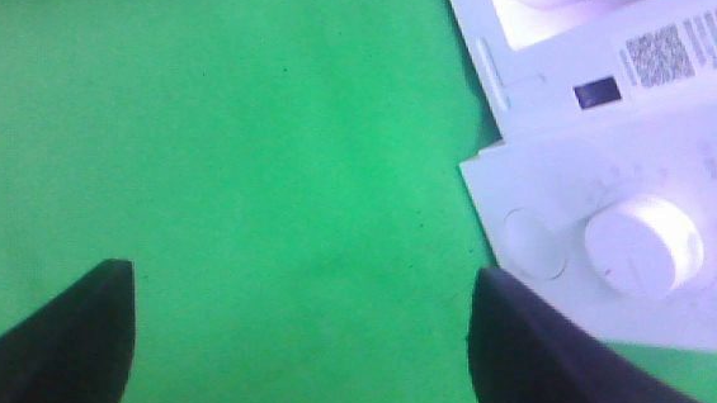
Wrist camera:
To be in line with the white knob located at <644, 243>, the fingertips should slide 12.1 cm to the right.
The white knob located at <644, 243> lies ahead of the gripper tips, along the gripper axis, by 9.8 cm.
